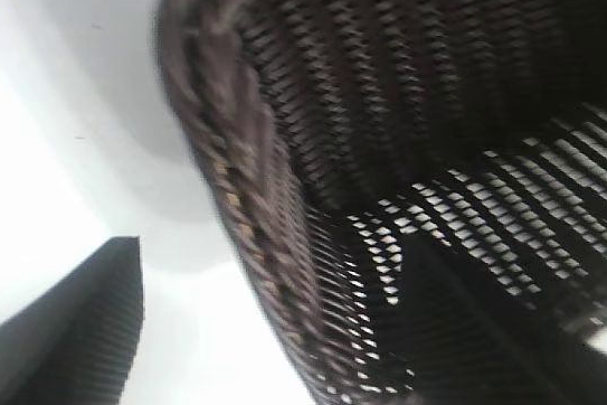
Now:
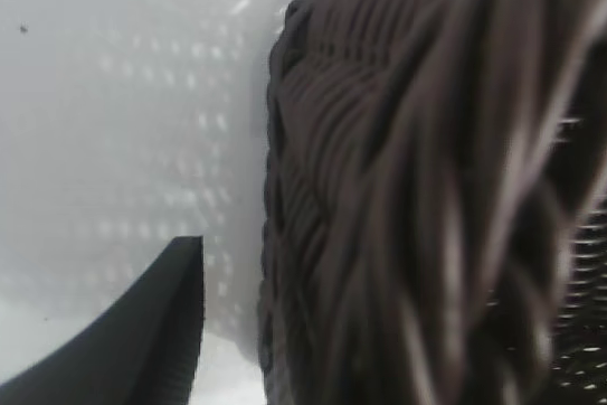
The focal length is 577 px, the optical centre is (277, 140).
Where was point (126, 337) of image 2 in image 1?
on the gripper
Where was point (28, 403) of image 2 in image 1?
on the gripper
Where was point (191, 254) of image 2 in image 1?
on the gripper
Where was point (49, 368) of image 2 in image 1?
on the gripper
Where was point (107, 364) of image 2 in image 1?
on the gripper
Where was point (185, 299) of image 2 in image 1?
on the gripper
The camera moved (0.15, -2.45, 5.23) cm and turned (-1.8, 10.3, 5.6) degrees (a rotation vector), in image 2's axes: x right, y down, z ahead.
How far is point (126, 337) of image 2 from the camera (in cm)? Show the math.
Match in image 1: it moves with the camera, so can't triangulate
Depth by eye: about 8.1 cm
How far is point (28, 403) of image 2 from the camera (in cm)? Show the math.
Match in image 1: it moves with the camera, so can't triangulate
Depth by eye: about 6.4 cm
